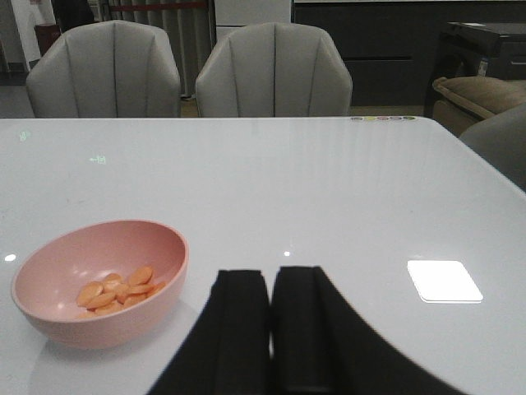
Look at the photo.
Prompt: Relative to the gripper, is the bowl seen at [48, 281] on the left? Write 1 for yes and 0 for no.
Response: 1

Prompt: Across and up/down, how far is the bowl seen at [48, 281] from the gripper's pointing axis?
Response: Left: 17.6 cm and down: 11.6 cm.

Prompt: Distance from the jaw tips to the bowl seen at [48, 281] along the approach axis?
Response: ~18.2 cm.

